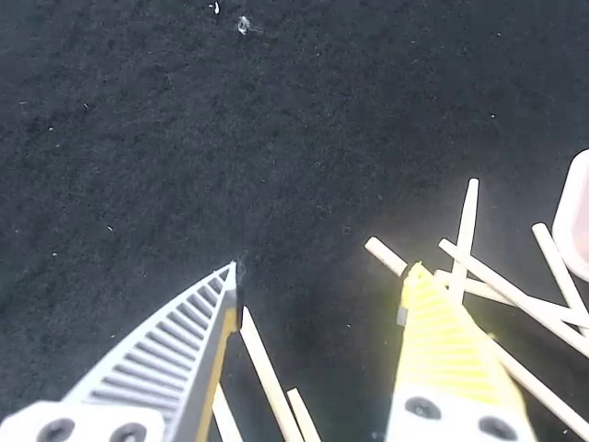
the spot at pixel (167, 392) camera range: 85 millimeters.
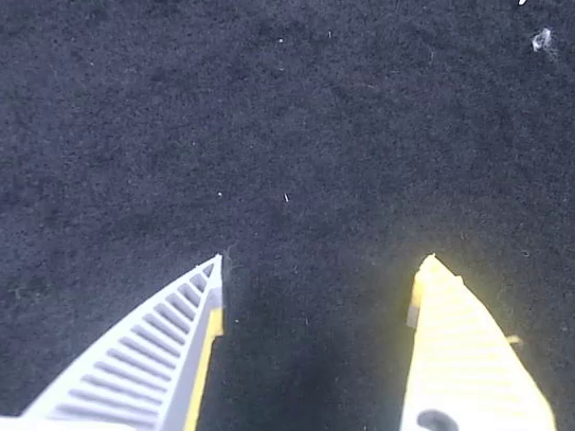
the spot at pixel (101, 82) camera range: 144 millimeters.
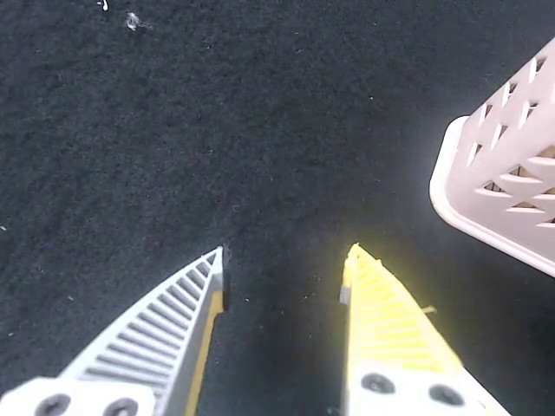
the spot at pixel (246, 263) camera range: 173 millimeters.
